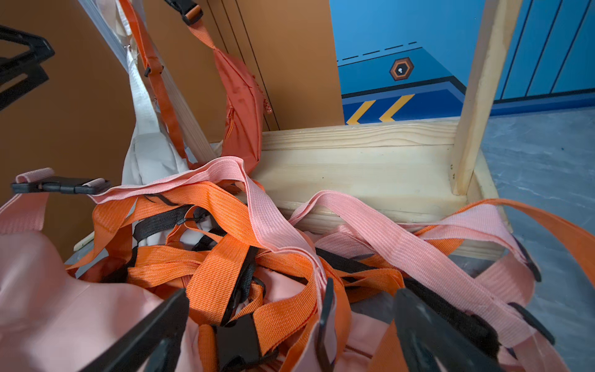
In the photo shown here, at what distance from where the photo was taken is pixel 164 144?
1.091ft

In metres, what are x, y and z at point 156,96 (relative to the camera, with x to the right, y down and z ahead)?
(-0.238, -0.140, 0.369)

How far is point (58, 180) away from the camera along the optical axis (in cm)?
21.4

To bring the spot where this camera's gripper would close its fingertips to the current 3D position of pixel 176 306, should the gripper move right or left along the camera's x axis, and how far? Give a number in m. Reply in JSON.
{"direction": "left", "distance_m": 0.048}

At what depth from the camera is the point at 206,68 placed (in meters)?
0.60

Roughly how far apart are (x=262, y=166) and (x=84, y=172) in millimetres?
485

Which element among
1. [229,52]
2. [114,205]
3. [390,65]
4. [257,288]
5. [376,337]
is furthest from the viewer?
[229,52]

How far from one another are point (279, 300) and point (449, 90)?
0.53 meters

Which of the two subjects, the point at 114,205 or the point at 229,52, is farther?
the point at 229,52

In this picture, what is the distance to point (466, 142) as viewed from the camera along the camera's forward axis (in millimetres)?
266

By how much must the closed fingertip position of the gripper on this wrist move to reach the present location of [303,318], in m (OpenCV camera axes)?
(0.010, 0.059, 0.085)

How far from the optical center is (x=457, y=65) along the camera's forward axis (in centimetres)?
42.5

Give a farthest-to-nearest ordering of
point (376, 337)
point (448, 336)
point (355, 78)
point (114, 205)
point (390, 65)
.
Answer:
point (355, 78), point (390, 65), point (114, 205), point (376, 337), point (448, 336)

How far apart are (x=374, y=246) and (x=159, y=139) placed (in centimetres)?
35.0

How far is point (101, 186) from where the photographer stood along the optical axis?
0.751ft

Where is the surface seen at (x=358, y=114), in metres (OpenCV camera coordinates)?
(0.178, -0.166, 0.550)

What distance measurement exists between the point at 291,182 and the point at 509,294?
343 mm

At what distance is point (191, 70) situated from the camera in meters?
0.62

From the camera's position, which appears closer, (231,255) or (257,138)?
(231,255)

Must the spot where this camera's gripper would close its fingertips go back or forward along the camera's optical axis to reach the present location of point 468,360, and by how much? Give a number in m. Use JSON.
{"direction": "back", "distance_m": 0.037}

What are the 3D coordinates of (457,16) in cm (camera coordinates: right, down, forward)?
(30.5, -28.1, 38.0)

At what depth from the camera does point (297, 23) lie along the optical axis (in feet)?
1.51

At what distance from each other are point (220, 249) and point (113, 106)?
2.163 feet

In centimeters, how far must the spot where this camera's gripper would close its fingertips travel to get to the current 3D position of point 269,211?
12.3

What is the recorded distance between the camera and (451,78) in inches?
17.34

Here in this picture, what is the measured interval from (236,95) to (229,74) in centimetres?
3.5
